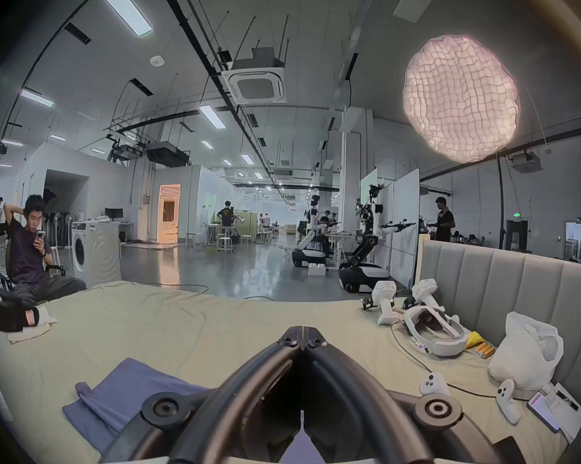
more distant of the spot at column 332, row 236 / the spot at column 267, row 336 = spot at column 332, row 236
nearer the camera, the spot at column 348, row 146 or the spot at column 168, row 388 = spot at column 168, row 388
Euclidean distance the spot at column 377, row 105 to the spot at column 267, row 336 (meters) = 6.78
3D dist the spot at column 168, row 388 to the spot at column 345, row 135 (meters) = 6.86
